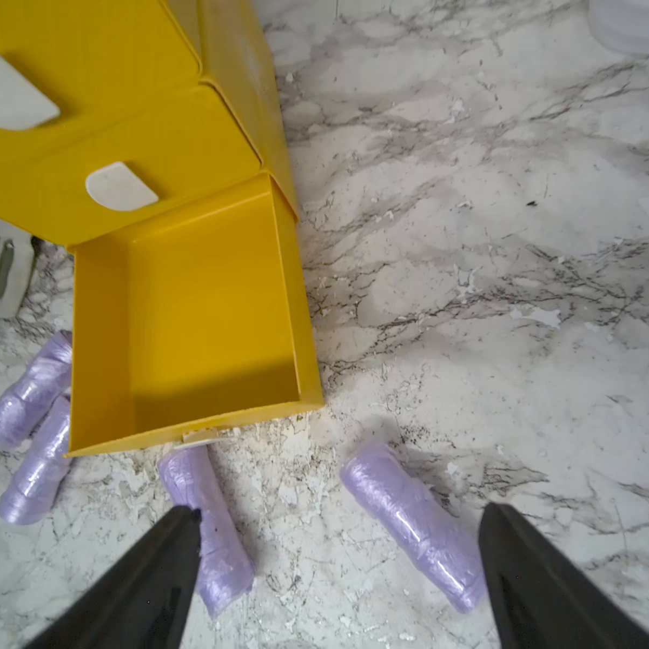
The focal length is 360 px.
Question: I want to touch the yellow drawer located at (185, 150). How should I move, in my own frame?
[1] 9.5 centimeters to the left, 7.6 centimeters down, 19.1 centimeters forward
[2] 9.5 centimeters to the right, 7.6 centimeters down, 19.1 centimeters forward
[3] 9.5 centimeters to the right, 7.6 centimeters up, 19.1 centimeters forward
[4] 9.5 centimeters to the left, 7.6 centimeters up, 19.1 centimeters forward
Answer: [4] 9.5 centimeters to the left, 7.6 centimeters up, 19.1 centimeters forward

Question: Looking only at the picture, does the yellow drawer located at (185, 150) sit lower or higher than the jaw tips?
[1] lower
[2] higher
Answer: [2] higher

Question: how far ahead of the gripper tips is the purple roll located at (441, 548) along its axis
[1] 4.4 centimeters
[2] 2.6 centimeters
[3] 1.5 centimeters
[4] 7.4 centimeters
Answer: [4] 7.4 centimeters

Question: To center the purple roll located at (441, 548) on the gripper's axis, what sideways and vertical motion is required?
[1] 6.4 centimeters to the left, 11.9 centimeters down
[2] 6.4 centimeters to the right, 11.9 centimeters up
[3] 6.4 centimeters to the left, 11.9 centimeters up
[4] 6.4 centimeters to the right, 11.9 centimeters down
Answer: [4] 6.4 centimeters to the right, 11.9 centimeters down

